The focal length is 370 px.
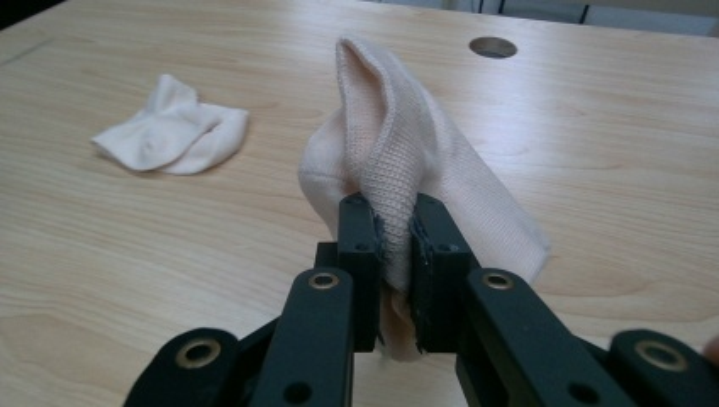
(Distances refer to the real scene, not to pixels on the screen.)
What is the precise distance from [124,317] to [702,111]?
44.2 centimetres

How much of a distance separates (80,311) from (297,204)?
0.434 ft

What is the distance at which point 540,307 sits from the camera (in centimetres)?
6.2

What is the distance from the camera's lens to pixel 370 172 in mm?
96

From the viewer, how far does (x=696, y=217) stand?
0.23m

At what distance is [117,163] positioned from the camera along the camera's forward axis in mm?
273

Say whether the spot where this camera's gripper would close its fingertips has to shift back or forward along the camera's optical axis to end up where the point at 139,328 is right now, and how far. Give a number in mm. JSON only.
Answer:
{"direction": "forward", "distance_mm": 77}

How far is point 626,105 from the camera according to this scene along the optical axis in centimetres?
30.8

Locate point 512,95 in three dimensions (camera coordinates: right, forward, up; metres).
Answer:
(0.136, 0.321, 0.095)

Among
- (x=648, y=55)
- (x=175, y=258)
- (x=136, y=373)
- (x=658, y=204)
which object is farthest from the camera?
(x=648, y=55)

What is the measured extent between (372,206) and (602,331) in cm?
16.2

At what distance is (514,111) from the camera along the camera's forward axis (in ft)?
1.00

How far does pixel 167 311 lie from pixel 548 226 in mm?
227

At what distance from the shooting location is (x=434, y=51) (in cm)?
37.5

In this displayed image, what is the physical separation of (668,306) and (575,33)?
1.056ft

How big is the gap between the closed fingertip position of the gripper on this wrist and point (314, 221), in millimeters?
128

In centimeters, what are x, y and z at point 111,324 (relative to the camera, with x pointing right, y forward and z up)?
(-12.9, 19.1, -6.3)

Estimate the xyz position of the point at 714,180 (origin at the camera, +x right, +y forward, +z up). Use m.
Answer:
(0.244, 0.250, 0.016)

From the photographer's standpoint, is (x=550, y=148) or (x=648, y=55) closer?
(x=550, y=148)

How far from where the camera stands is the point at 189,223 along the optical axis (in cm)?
23.5

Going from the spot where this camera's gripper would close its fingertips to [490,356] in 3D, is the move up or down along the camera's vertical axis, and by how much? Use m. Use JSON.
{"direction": "down", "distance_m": 0.016}

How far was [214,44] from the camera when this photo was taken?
39.6cm

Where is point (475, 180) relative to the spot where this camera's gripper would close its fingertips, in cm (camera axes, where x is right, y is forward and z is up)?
(3.1, 1.2, 1.6)

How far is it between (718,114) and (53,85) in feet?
1.92

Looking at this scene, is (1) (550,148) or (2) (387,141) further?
(1) (550,148)

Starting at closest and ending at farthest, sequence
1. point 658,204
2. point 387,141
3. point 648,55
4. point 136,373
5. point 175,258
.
1. point 387,141
2. point 136,373
3. point 175,258
4. point 658,204
5. point 648,55

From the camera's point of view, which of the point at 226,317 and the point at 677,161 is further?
the point at 677,161
